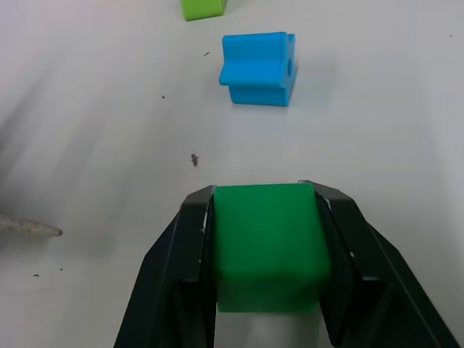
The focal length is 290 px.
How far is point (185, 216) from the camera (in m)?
0.07
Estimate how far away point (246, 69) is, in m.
0.12
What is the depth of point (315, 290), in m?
0.07
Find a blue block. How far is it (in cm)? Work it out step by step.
Pixel: (258, 72)
Endpoints: (256, 103), (259, 34)
Size in the image = √((259 - 256)² + (103 - 34)²) = 69 px
Physical size ≈ 3.1 cm
Depth = focal length × physical size / size in the image = 290 × 3.1 / 69 = 13.0 cm
